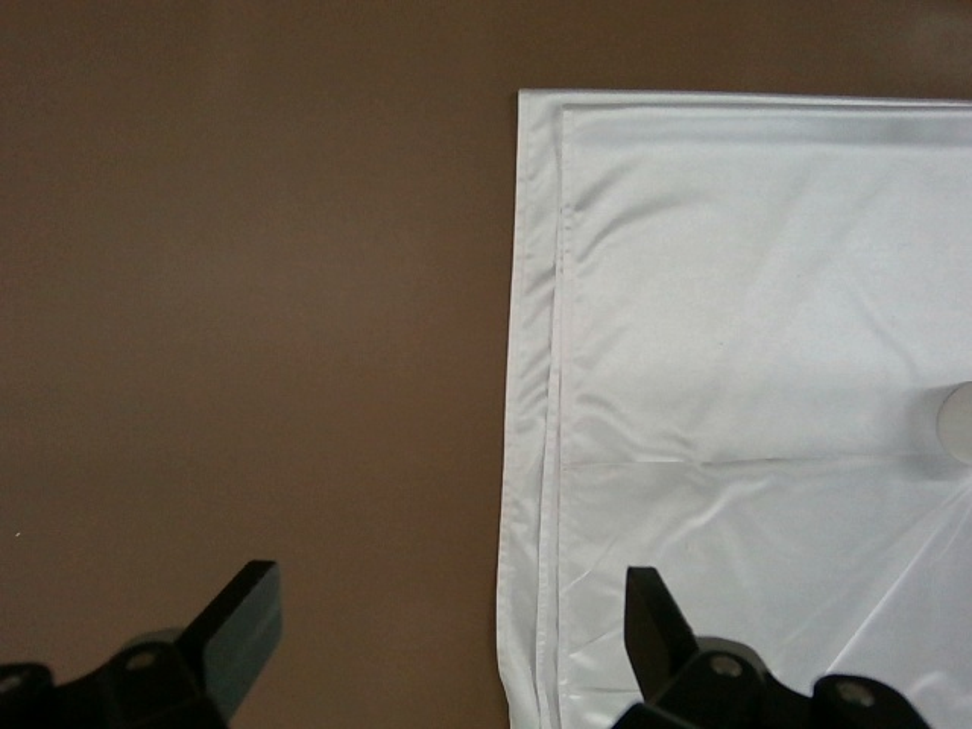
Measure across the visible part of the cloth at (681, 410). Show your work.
Physical size ≈ 43.7 cm
Edge pixels: (508, 410), (936, 410)
Size in the image = 936 − 508 = 428 px
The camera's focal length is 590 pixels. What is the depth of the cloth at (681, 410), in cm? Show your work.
Depth = focal length × physical size ÷ size in the image = 590 × 43.7 ÷ 428 = 60.2 cm
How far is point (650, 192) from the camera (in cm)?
57.9
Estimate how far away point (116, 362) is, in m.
0.599
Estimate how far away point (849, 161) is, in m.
0.574
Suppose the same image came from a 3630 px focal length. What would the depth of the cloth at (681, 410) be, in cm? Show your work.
Depth = focal length × physical size ÷ size in the image = 3630 × 43.7 ÷ 428 = 370.6 cm
